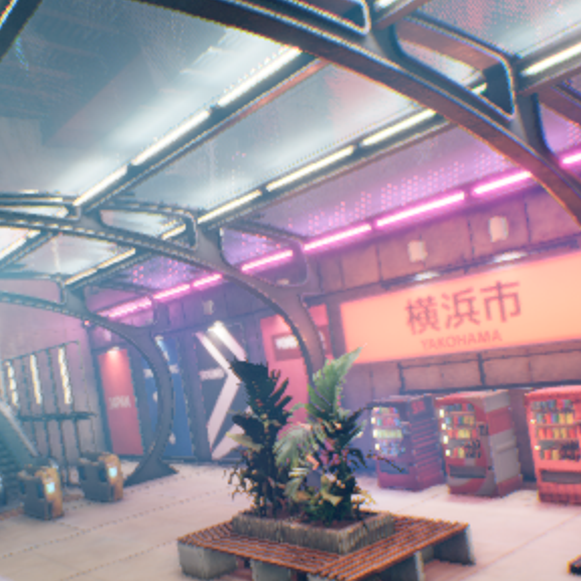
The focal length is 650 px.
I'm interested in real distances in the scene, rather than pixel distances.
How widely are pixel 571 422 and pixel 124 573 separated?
27.9 ft

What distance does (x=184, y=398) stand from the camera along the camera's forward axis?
22.2 metres

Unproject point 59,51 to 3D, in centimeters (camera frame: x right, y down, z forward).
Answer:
(-830, -833, 2310)

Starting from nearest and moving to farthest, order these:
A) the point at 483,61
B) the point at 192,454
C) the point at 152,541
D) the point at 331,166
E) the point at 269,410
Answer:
the point at 483,61 < the point at 269,410 < the point at 331,166 < the point at 152,541 < the point at 192,454

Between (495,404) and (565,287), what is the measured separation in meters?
2.58

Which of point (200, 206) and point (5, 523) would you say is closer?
point (5, 523)

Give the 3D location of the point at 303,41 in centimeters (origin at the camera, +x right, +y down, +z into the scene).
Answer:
(7, -239, 677)

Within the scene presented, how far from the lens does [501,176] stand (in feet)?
42.5

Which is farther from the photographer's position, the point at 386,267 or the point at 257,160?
the point at 257,160

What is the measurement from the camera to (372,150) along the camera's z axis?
11.2 m

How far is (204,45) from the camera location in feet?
73.0

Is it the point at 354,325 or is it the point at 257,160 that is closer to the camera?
the point at 354,325

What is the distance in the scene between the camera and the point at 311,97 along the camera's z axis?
50577mm

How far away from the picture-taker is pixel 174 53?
22.3 m

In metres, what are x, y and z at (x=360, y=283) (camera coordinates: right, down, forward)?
(1.61, -0.06, 16.59)

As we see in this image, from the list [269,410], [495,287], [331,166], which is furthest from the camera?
[495,287]

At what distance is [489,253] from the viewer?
1419cm

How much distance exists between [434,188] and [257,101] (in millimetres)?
7276

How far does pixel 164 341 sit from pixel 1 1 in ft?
58.8

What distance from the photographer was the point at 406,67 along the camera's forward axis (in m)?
7.82

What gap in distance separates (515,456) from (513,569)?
4.71m

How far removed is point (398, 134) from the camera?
10810 mm

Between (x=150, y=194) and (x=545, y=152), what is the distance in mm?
26225
